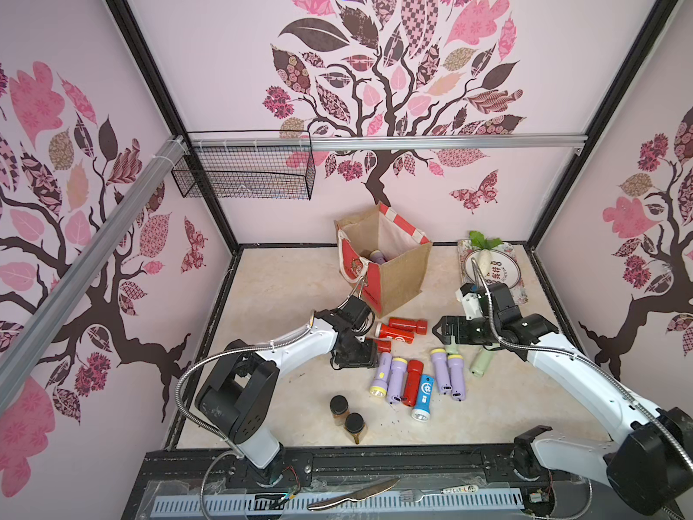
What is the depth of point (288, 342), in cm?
52.5
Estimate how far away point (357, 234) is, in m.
1.04
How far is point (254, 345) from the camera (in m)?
0.50
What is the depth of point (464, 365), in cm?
90.7
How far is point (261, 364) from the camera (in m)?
0.46
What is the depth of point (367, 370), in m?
0.91
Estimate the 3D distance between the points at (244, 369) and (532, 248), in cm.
118.1
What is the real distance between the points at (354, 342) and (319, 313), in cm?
14.2
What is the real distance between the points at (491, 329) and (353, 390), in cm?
44.4
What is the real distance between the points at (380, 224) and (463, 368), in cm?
53.1
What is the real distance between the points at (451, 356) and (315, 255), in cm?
62.0
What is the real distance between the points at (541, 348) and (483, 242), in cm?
71.9
